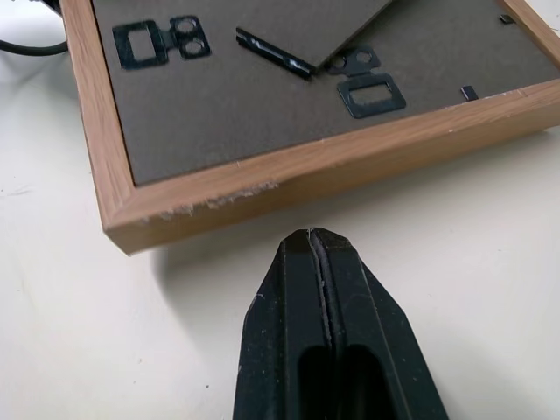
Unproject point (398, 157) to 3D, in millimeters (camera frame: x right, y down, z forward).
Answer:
(41, -18, 115)

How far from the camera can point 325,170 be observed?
10.3cm

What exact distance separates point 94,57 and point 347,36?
0.091 m

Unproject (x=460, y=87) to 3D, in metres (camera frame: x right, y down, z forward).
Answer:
(0.070, -0.046, 0.129)

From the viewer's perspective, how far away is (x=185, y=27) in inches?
5.01

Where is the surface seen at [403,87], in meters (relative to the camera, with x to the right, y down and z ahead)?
(0.047, -0.045, 0.127)

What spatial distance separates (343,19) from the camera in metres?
0.134

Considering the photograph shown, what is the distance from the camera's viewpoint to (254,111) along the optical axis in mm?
112

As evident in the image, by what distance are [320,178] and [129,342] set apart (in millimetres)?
75

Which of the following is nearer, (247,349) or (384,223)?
(247,349)

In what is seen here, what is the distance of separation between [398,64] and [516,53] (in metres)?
0.054

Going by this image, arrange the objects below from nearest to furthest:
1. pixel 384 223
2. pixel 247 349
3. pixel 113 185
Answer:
pixel 247 349 < pixel 113 185 < pixel 384 223

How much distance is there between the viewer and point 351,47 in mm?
134

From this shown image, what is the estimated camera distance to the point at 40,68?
0.171m

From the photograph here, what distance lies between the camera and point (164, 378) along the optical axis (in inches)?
3.79

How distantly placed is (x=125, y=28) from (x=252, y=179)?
8.0 centimetres

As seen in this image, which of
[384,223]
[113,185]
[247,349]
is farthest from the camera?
[384,223]

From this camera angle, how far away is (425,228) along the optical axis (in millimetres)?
126

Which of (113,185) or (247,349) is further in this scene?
(113,185)

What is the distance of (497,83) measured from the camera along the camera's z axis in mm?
131

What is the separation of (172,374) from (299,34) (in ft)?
0.403

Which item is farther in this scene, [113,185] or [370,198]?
[370,198]

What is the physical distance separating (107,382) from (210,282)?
3.9 cm
